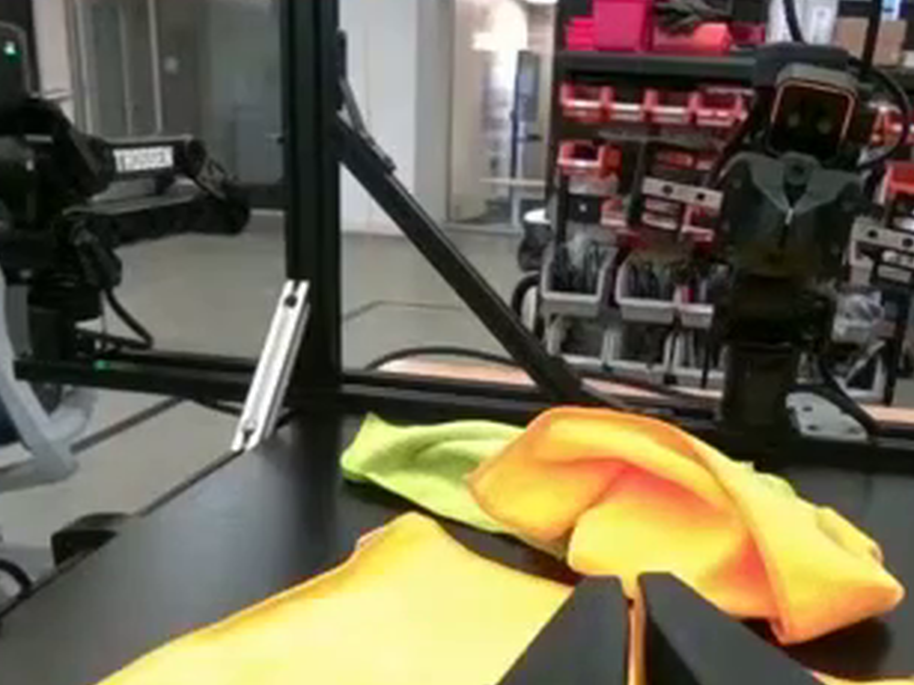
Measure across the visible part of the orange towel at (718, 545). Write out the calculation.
Physical span ~ 21.2 cm
Edges: (515, 443), (864, 618)
Apparent span = sqrt((864 - 515)**2 + (618 - 443)**2) = 390 px
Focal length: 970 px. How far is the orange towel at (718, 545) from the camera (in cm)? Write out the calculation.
Depth = focal length * physical span / apparent span = 970 * 21.2 / 390 = 52.7 cm
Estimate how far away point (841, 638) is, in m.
0.481
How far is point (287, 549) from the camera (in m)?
0.540
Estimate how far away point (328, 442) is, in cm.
71.4
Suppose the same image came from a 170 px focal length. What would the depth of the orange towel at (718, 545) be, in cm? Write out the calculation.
Depth = focal length * physical span / apparent span = 170 * 21.2 / 390 = 9.2 cm
